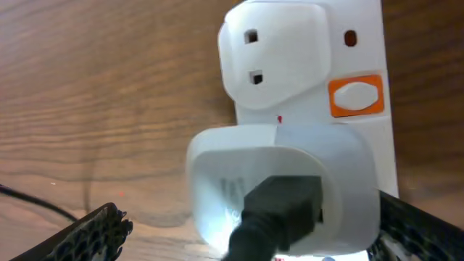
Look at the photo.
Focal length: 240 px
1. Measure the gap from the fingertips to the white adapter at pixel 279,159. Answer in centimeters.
Approx. 3.7 centimetres.
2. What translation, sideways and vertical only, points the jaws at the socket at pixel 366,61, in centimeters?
5.4 centimetres to the right, 5.7 centimetres up.
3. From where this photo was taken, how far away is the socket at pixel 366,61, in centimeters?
Approx. 9.3 centimetres.
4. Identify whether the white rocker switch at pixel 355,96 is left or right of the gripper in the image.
Right.
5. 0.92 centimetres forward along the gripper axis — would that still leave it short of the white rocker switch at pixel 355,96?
Yes.
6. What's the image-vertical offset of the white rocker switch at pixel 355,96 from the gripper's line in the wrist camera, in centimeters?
4.4 centimetres up.
